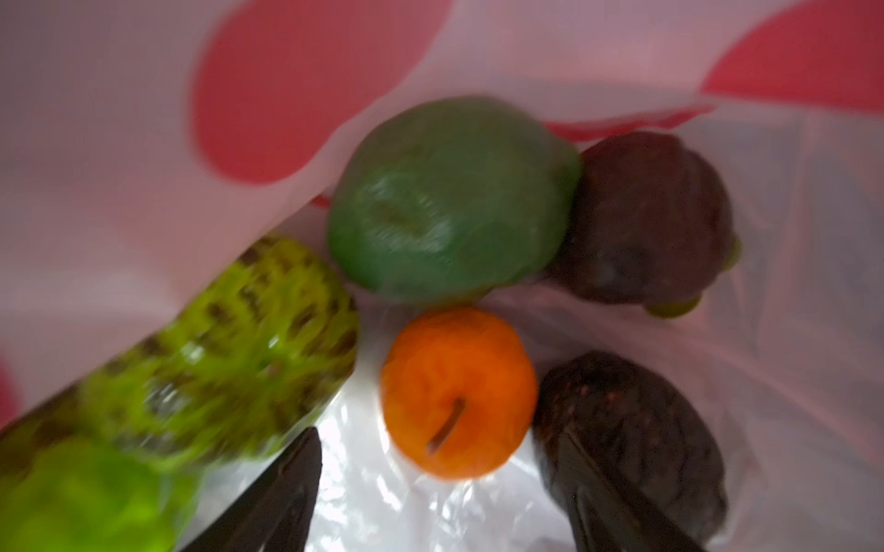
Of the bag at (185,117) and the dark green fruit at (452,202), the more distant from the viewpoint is the bag.
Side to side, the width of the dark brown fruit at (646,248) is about 5.1 cm.
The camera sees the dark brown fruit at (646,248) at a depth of 9.6 cm.
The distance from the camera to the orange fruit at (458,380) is 10.6 cm.
